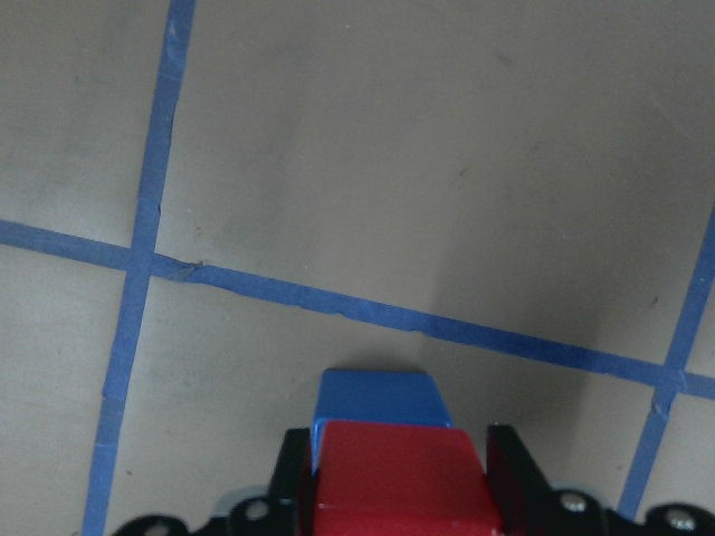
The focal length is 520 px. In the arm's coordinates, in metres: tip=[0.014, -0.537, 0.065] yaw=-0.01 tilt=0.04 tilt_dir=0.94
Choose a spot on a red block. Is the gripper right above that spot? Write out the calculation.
Red block: at (391, 479)
Spot straight below the gripper: (398, 455)
Gap right in the picture: about -0.004 m
Gap up in the picture: about 0.000 m
Picture right, in the arm's axes = (cos(yaw), sin(yaw)) = (cos(-0.01), sin(-0.01)) = (1.000, -0.010)
Picture up, in the arm's axes = (-sin(yaw), cos(yaw)) = (0.010, 1.000)
Move = gap right * picture right + gap up * picture up = -0.004 * (1.000, -0.010) + 0.000 * (0.010, 1.000) = (-0.004, 0.000) m
New position = tip + move = (0.014, -0.537) + (-0.004, 0.000) = (0.010, -0.537) m
Distance to move = sqrt((-0.004)^2 + 0.000^2) = 0.004 m
Lined up (within 0.02 m)? 0.004 < 0.02, so yes
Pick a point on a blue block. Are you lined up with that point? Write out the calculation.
Blue block: at (351, 395)
Spot straight below the gripper: (398, 455)
Gap right in the picture: about -0.014 m
Gap up in the picture: about 0.007 m
Picture right, in the arm's axes = (cos(yaw), sin(yaw)) = (cos(-0.01), sin(-0.01)) = (1.000, -0.010)
Picture up, in the arm's axes = (-sin(yaw), cos(yaw)) = (0.010, 1.000)
Move = gap right * picture right + gap up * picture up = -0.014 * (1.000, -0.010) + 0.007 * (0.010, 1.000) = (-0.014, 0.007) m
New position = tip + move = (0.014, -0.537) + (-0.014, 0.007) = (0.000, -0.530) m
Distance to move = sqrt((-0.014)^2 + 0.007^2) = 0.016 m
Lined up (within 0.02 m)? 0.016 < 0.02, so yes
